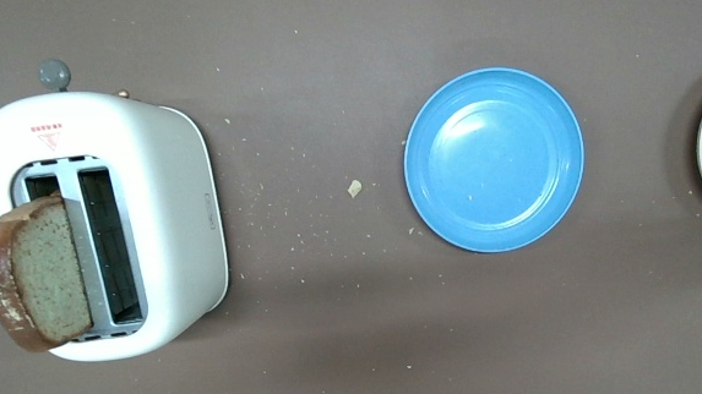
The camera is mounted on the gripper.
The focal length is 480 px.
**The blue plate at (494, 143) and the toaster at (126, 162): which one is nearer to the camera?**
The toaster.

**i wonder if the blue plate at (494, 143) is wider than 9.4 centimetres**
Yes.

